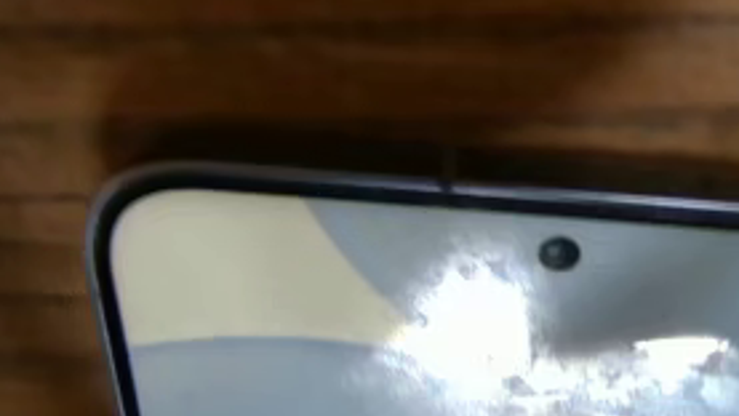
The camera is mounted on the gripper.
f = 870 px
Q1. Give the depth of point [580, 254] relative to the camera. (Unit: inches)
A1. 2.8 in.

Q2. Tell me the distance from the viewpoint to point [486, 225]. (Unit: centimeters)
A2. 7.2 cm.

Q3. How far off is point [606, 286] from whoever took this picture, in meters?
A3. 0.072 m.

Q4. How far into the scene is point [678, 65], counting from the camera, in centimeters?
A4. 6.8 cm.

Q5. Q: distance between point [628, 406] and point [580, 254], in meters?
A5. 0.017 m.

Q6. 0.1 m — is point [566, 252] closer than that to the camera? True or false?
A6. True.

